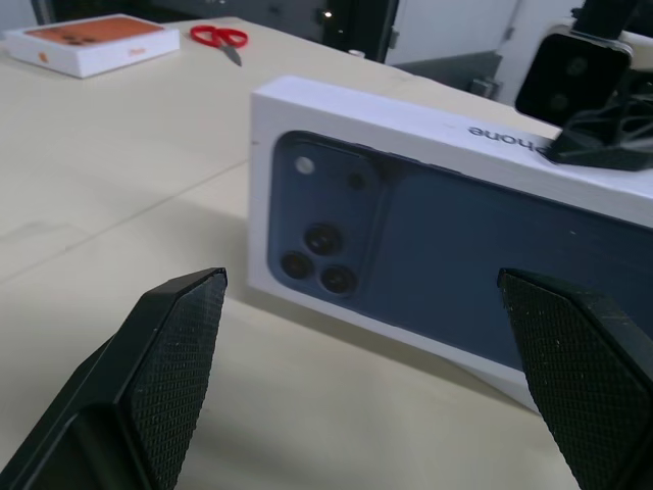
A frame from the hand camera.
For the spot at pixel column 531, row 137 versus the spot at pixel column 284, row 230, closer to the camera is the spot at pixel column 531, row 137.
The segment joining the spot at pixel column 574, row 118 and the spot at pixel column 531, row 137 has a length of 16 millimeters.
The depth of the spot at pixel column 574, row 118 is 141 millimeters.
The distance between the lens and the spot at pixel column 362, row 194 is 151 millimeters.
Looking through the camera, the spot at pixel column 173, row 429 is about 69 millimeters away.
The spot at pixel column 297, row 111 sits 141 millimeters from the camera.
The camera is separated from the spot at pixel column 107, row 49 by 453 millimeters.
